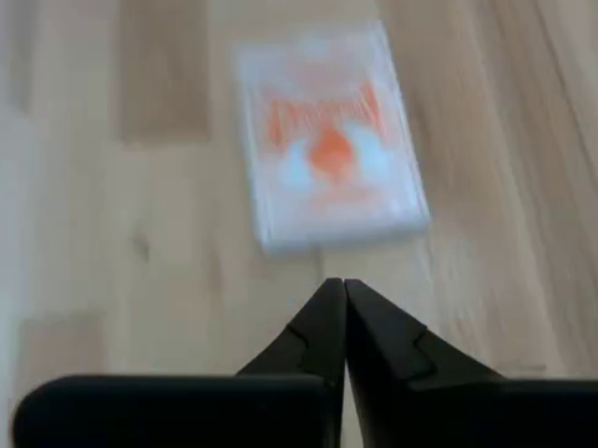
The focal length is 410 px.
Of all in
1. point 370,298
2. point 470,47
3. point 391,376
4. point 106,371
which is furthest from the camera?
point 470,47

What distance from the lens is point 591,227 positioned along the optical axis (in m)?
0.17

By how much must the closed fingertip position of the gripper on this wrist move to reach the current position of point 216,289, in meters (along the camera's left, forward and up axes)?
(0.047, 0.062, -0.009)

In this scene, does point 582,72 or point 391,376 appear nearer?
point 391,376

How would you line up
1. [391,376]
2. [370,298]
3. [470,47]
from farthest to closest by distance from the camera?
[470,47] > [370,298] > [391,376]

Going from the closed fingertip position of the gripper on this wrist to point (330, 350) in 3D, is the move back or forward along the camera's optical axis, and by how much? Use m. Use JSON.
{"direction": "back", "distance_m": 0.042}

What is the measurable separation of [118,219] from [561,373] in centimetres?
19.3

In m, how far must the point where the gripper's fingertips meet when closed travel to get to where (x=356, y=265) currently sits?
0.06

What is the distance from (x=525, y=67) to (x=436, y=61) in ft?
0.13

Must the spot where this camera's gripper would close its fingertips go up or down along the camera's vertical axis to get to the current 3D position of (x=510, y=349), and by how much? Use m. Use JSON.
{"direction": "down", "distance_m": 0.030}

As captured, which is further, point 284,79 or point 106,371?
point 284,79

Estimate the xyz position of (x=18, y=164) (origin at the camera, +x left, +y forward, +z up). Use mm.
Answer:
(132, 192, 28)

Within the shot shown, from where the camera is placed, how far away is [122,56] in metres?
0.20

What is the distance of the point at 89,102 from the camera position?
19.8cm

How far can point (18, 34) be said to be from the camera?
21.1 centimetres

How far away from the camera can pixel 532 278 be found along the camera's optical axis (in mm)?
163

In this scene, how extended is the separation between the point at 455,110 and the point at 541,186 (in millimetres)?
50

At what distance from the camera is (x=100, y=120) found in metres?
0.20

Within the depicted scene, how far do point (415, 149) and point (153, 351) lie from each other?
14.1cm

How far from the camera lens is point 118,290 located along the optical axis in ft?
0.57

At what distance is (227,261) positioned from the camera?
174 millimetres

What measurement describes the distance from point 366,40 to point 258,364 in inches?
6.99

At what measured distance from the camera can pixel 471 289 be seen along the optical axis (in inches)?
6.44

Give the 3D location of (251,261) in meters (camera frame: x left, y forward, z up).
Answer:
(0.020, 0.173, -0.016)

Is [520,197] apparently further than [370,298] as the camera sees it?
Yes

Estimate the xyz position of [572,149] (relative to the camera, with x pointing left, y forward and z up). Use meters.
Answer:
(-0.120, 0.175, 0.033)
